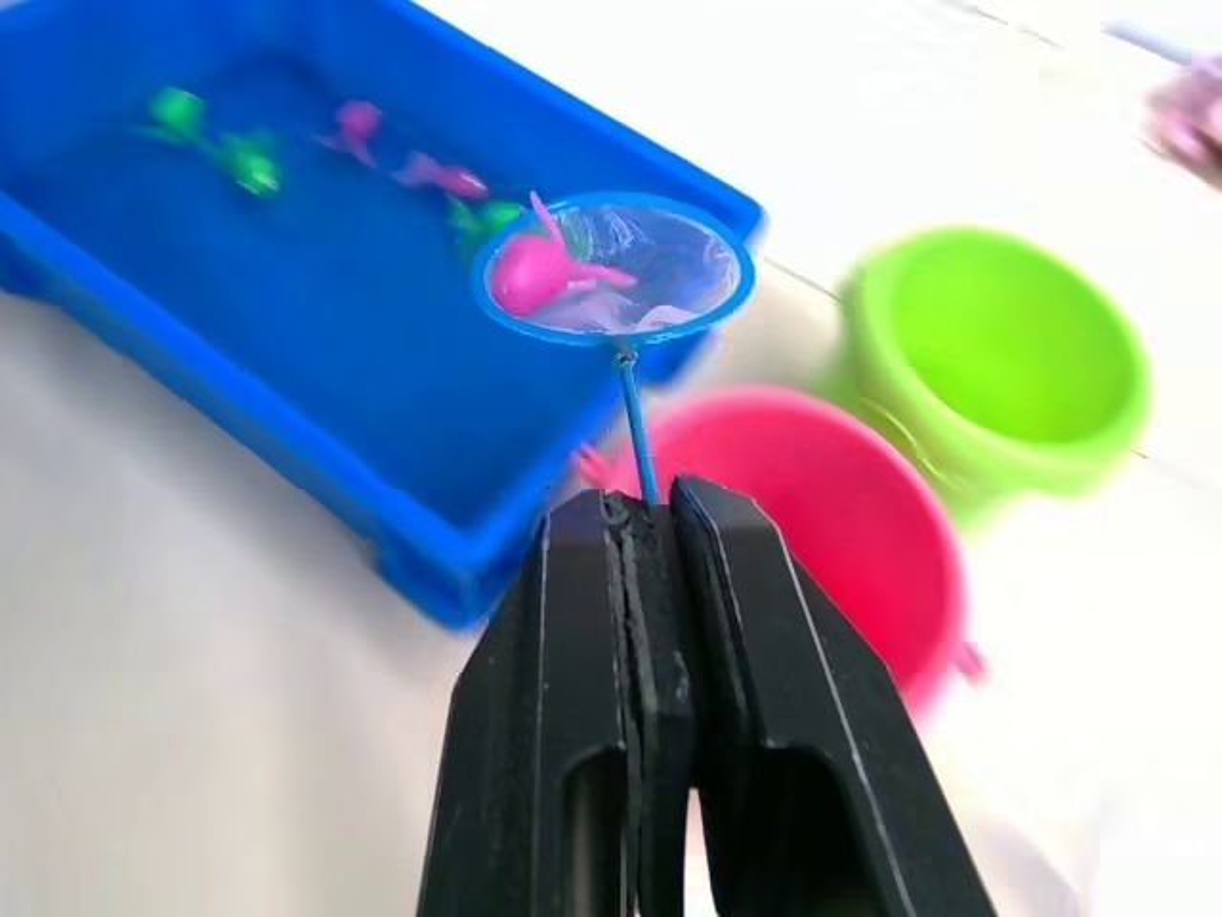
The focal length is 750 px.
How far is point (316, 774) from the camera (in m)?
0.238
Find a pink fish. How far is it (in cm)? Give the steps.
Location: (422, 170)
Opposite edges: (406, 166), (487, 195)
Span in the image = sqrt((487 - 406)**2 + (195 - 166)**2) = 86 px
Real span ~ 4.1 cm
Depth = focal length * real span / span in the image = 750 * 4.1 / 86 = 35.8 cm
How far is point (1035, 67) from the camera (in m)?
0.561
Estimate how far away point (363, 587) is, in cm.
26.8
